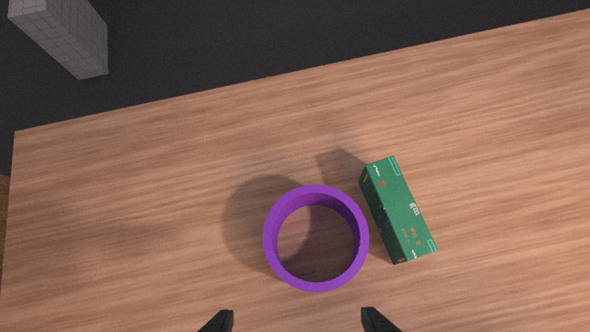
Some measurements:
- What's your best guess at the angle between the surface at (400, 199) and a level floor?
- 0°
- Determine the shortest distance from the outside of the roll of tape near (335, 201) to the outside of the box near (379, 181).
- 2 cm
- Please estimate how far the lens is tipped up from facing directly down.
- 20°
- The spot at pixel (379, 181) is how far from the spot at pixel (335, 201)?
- 4 cm
